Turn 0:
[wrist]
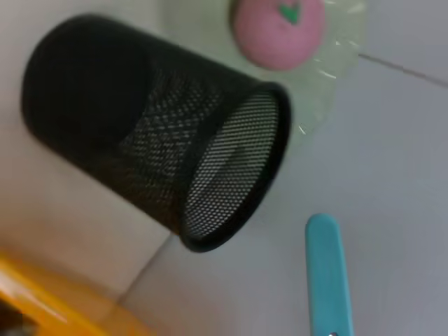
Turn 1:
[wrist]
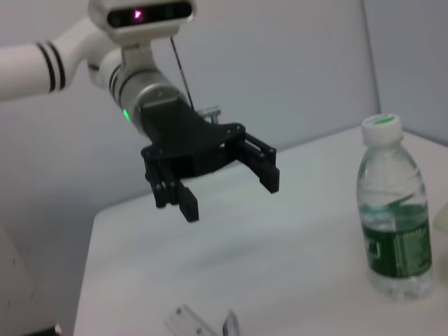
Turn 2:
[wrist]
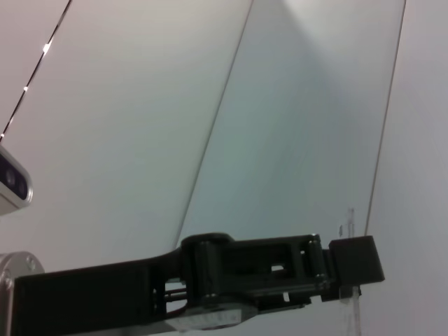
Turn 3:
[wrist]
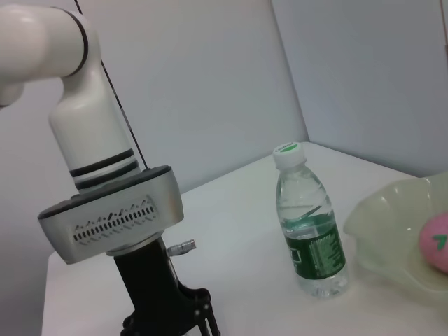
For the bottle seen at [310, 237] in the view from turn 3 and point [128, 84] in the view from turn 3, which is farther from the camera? point [128, 84] in the view from turn 3
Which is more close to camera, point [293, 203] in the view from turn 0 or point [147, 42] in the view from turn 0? point [147, 42] in the view from turn 0
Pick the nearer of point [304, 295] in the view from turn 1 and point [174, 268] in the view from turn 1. point [304, 295] in the view from turn 1
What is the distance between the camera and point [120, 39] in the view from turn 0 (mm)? about 202 mm
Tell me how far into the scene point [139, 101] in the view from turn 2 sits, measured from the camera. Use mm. about 876 mm
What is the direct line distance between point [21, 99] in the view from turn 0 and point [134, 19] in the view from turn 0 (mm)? about 76 mm
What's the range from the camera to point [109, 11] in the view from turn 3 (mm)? about 801 mm
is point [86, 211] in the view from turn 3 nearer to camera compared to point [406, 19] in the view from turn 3 yes
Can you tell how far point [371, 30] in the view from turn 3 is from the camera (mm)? about 652 mm
